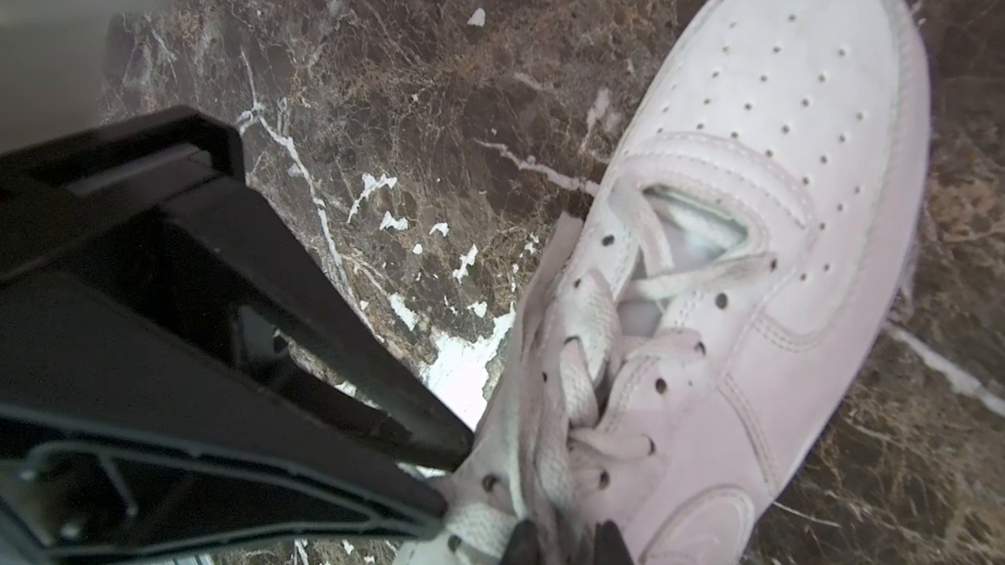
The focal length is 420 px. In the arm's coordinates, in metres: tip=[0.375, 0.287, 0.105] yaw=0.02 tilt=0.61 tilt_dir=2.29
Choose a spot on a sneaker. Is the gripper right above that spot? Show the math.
Sneaker: at (703, 310)
Spot straight below the gripper: (560, 546)
Gap right in the image ≈ 0.028 m
Gap up in the image ≈ 0.049 m
Image right, in the arm's axes = (cos(yaw), sin(yaw)) = (cos(0.02), sin(0.02)) = (1.000, 0.020)
Image up, in the arm's axes = (-sin(yaw), cos(yaw)) = (-0.020, 1.000)
Move = gap right × image right + gap up × image up = 0.028 × (1.000, 0.020) + 0.049 × (-0.020, 1.000) = (0.027, 0.050) m
Goal = tip + move = (0.375, 0.287) + (0.027, 0.050) = (0.402, 0.337) m
Length of the move = √(0.027² + 0.050²) = 0.057 m
Lined up (within 0.02 m)? 0.057 ≥ 0.02, so no
